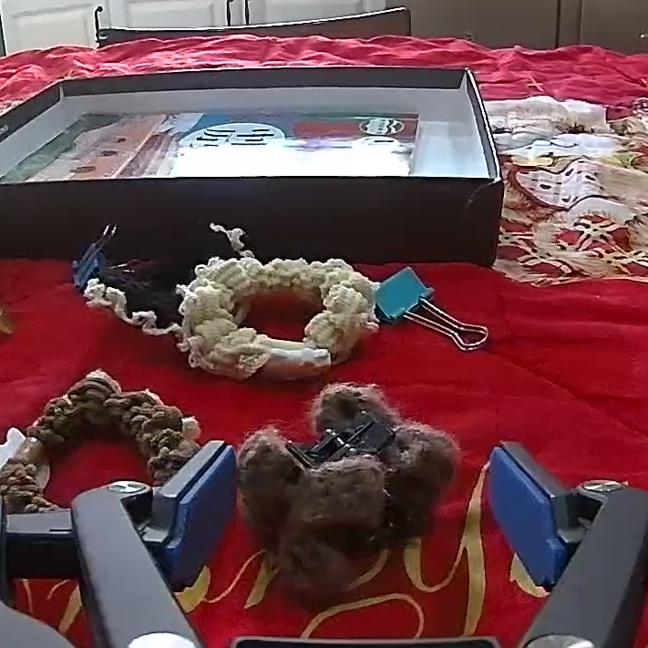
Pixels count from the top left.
> For my lab report, what is the width of the cream scrunchie at <223, 289>? I need it in inches. Format: JSON
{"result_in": 2.6}
> the depth at the box at <365, 153>? I need it in inches. Format: JSON
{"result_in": 16.0}
> Let me know the depth of the brown scrunchie at <97, 408>. I need it in inches. Format: JSON
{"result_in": 7.8}
